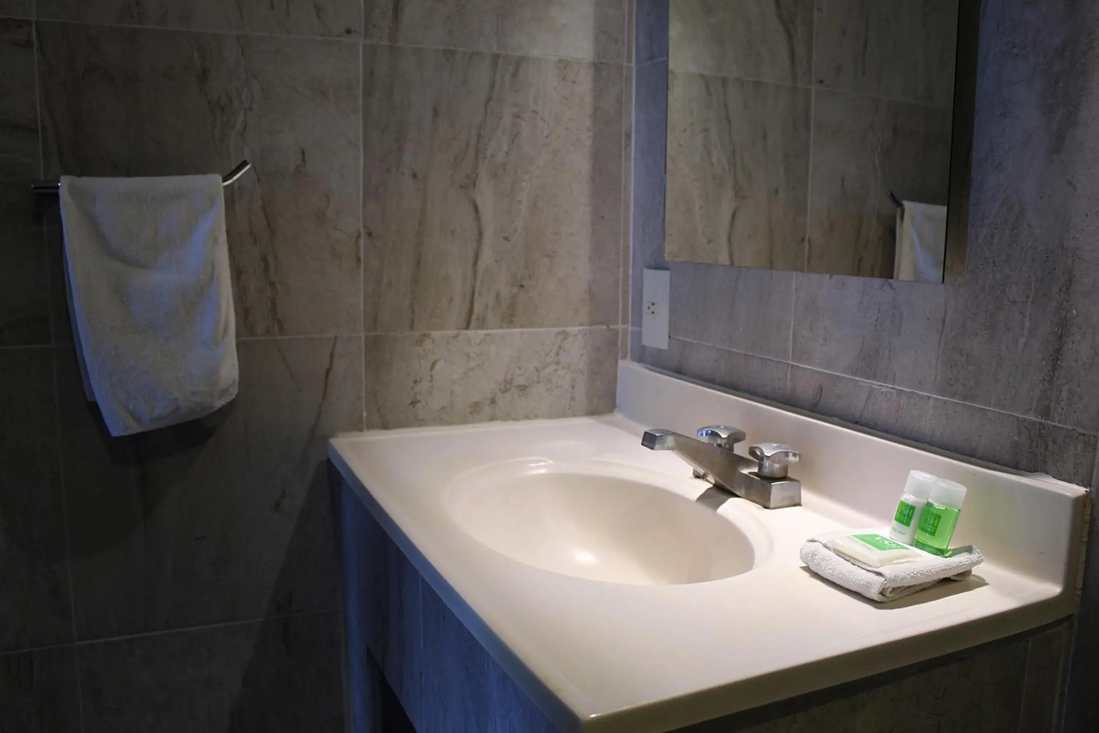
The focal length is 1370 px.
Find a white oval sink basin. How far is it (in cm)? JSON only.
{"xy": [599, 526], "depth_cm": 170.9}
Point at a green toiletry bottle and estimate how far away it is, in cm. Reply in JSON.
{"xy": [940, 518], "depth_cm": 136.3}
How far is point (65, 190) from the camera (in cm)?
165.5
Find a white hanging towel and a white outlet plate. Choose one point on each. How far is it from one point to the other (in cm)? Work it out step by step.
White hanging towel: at (151, 296), depth ≈ 169.5 cm
White outlet plate: at (655, 308), depth ≈ 194.7 cm
Offset across the image ≈ 64.4 cm
Depth offset = 194.7 − 169.5 = 25.2 cm
Total distance = √(offset across the image² + depth offset²) = √(64.4² + 25.2²) = 69.2 cm
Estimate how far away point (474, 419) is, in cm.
194.0
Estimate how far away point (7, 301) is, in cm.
170.4
